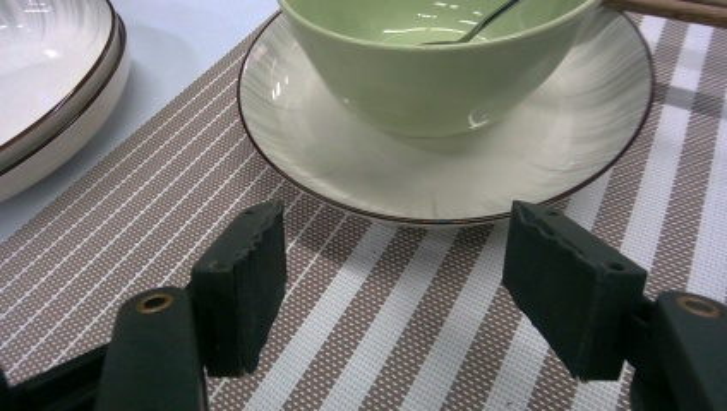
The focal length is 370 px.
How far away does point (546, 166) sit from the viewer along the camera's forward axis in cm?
15.6

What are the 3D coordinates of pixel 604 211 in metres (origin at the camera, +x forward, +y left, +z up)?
(0.152, -0.099, -0.003)

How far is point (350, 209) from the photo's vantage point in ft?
0.42

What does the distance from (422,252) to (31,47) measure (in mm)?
293

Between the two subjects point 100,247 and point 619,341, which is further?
point 100,247

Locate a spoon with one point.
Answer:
(494, 14)

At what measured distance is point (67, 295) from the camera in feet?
0.52

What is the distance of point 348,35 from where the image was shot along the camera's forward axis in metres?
0.18

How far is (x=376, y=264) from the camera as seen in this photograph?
149 mm

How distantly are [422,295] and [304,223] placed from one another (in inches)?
2.35

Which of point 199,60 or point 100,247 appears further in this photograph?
point 199,60

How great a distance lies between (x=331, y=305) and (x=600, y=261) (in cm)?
9.8

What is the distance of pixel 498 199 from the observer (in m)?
0.15

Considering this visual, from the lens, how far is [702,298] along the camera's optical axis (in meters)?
0.06

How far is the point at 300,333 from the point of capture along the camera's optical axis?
5.45 inches

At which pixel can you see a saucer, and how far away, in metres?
[480, 175], 0.159 metres

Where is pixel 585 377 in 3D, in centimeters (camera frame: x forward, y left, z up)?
(7.0, -4.2, -3.3)

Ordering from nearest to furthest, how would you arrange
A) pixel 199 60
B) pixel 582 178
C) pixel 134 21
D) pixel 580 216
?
pixel 582 178
pixel 580 216
pixel 199 60
pixel 134 21

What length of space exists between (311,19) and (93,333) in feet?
0.52
